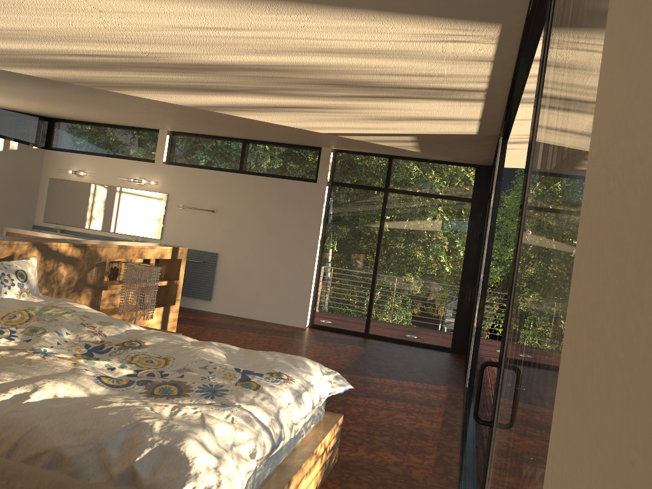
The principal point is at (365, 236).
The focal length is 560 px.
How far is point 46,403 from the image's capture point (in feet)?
6.15

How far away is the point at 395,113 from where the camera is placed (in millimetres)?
4639

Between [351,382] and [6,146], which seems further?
[6,146]

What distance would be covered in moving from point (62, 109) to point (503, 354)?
6.57 metres

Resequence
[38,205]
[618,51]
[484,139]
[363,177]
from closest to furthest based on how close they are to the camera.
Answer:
[618,51]
[484,139]
[363,177]
[38,205]

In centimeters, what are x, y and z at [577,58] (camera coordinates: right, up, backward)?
(32, 26, -84)

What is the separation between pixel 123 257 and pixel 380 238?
12.3ft

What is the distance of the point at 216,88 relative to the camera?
3.89 meters

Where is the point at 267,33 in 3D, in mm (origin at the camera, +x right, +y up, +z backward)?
(-512, 1064, -2955)

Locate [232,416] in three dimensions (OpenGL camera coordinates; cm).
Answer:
(-48, -64, -201)

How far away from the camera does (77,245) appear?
3.95 m

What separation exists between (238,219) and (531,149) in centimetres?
679

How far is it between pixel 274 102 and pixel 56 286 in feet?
6.57

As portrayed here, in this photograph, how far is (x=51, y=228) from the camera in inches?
330

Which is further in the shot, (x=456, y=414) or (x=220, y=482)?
(x=456, y=414)

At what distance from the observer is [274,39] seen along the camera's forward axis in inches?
119

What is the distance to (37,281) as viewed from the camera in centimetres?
334

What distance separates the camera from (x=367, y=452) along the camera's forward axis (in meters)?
3.42

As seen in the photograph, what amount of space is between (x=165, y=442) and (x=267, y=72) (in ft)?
8.23

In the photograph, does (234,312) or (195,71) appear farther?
(234,312)

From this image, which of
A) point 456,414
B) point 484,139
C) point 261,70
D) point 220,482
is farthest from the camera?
point 484,139

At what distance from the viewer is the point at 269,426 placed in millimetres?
2129

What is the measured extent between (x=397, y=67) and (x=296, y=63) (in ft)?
2.05
